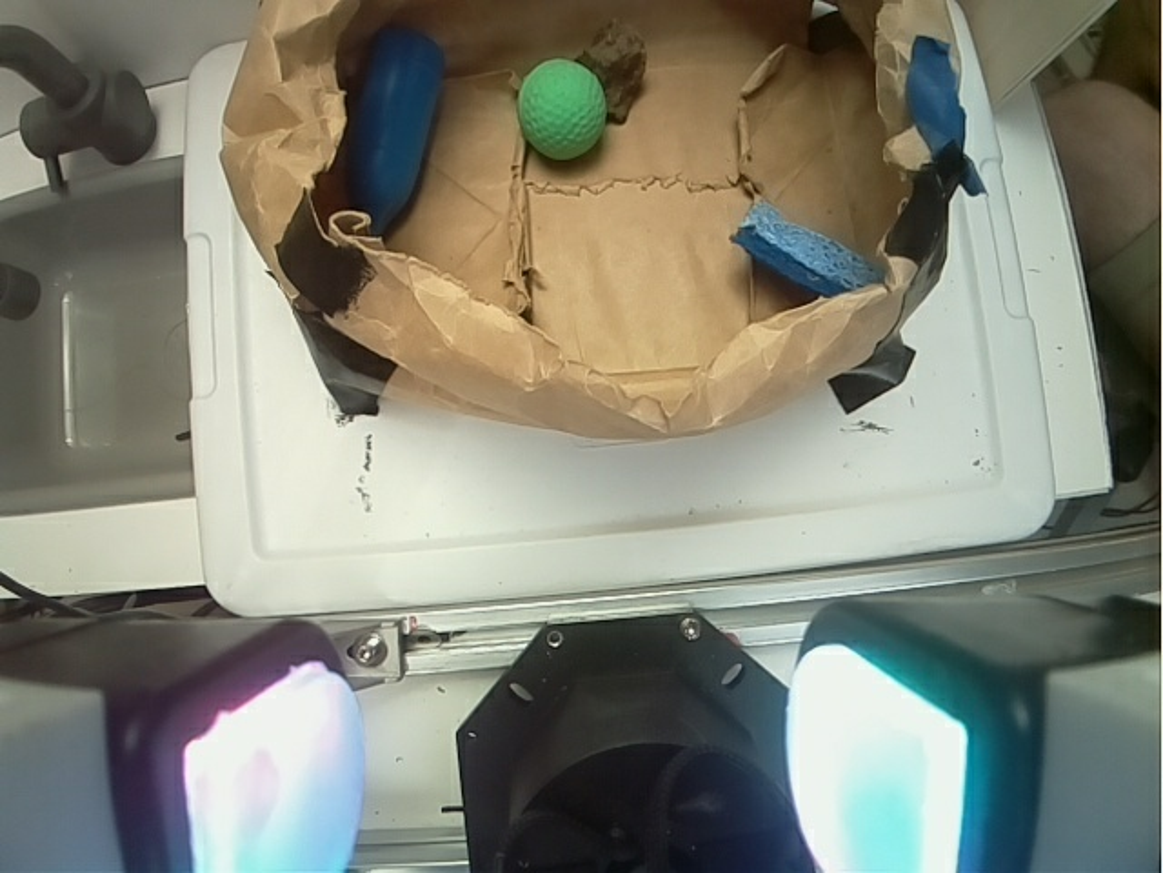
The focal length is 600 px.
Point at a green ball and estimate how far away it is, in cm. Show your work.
Location: (564, 99)
Endpoints: (562, 60), (562, 159)
Size in pixels = 159 - 60 = 99 px
Physical size ≈ 4.0 cm
Depth = focal length · physical size / size in pixels = 600 · 4.0 / 99 = 24.2 cm
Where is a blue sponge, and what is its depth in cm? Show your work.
Location: (785, 246)
Endpoints: (795, 280), (821, 234)
Size in pixels = √((821 - 795)² + (280 - 234)²) = 53 px
Physical size ≈ 2.2 cm
Depth = focal length · physical size / size in pixels = 600 · 2.2 / 53 = 24.9 cm
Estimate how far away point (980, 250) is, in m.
0.281
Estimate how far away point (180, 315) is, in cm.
31.7
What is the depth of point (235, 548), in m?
0.281
